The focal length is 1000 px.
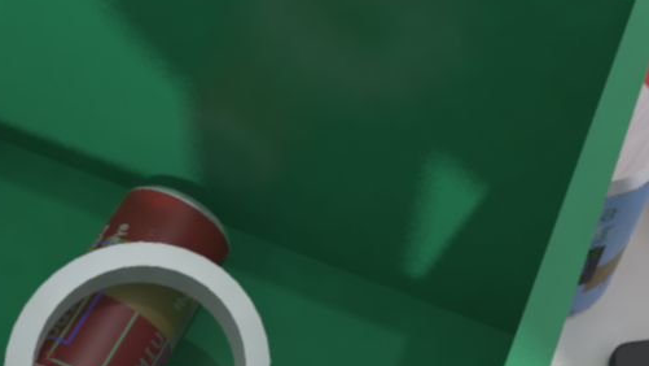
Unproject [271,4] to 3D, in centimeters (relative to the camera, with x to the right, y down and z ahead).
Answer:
(-1.8, -6.2, 34.9)

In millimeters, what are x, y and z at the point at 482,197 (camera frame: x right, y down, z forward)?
(61, 6, 384)

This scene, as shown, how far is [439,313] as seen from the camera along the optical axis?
0.46 metres

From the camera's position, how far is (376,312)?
0.47 m

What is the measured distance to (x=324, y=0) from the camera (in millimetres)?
335

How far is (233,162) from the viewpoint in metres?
0.44

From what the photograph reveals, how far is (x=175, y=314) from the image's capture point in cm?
42.5

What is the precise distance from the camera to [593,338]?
0.46 meters

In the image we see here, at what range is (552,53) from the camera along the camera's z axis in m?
0.31

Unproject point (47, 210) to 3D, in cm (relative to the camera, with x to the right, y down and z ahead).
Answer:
(-13.4, 1.3, 49.8)

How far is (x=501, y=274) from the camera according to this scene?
421 millimetres

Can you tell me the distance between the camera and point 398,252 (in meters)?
0.44
